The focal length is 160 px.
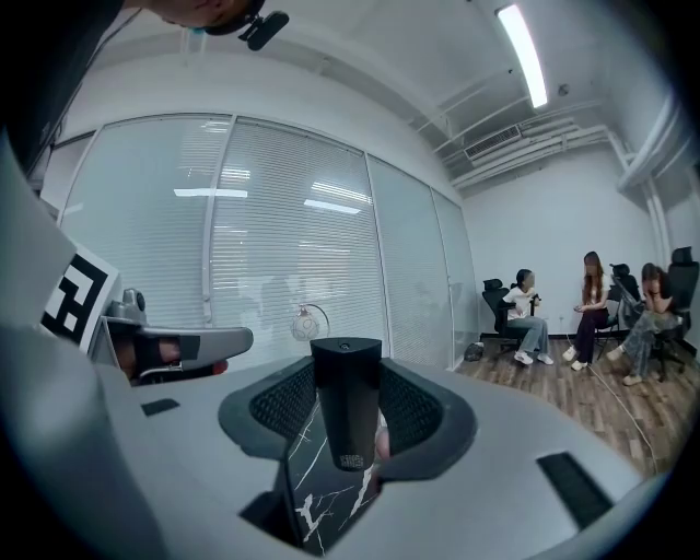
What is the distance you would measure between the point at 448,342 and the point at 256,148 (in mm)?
2465

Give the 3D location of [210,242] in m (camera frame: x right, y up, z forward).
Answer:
(-0.686, 0.177, 0.661)

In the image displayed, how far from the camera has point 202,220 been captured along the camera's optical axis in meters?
0.64

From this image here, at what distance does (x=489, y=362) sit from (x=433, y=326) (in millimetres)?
1077

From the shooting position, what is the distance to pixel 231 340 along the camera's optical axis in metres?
0.12

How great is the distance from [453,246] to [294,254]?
6.551 feet

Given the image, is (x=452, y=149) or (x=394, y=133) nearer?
(x=394, y=133)

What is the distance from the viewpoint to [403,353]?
1222 mm

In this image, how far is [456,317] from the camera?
69.83 inches

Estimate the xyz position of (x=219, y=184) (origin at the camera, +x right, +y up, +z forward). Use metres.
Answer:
(-0.721, 0.519, 0.696)

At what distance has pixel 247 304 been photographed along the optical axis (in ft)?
2.41

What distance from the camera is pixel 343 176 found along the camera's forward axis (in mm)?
1153

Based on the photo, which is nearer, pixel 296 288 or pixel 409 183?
pixel 296 288

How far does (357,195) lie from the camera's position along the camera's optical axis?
3.907 ft

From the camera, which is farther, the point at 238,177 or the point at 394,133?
the point at 394,133

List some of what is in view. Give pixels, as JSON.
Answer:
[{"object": "black remote control", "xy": [346, 406]}]

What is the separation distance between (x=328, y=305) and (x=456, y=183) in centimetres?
288.0

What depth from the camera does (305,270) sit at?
91.9 cm
